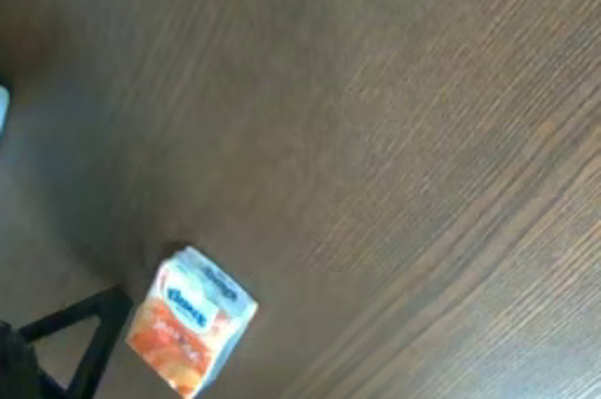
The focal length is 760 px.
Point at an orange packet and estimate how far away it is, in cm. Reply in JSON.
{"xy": [193, 318], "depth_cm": 42.4}
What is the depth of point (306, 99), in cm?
36.5
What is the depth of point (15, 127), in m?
0.469
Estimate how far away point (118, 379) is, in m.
0.501
